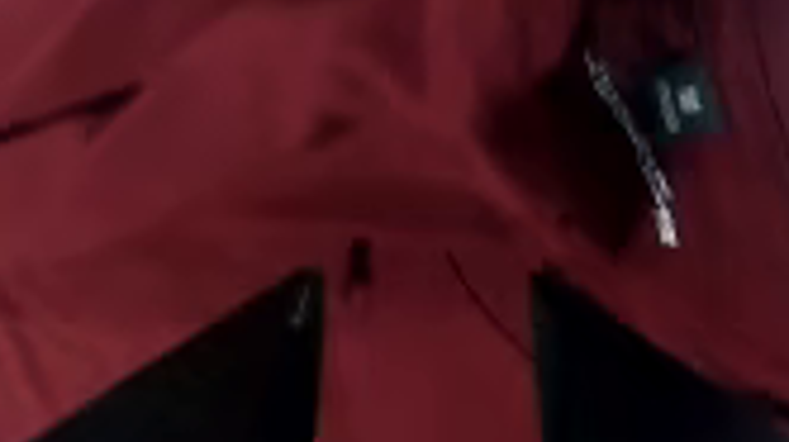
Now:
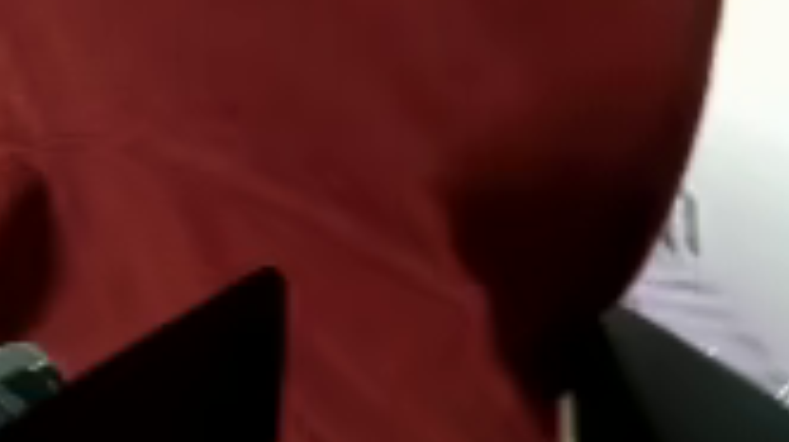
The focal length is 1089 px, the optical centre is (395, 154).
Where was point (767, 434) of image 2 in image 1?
on the gripper
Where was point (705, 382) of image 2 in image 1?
on the gripper
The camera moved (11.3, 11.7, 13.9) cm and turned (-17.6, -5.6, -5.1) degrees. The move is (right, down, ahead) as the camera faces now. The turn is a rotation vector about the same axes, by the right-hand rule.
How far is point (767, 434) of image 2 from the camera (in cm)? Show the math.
Match in image 1: it moves with the camera, so can't triangulate
Depth ~ 11.1 cm
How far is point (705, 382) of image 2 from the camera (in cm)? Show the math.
Match in image 1: it moves with the camera, so can't triangulate
Depth ~ 12.4 cm
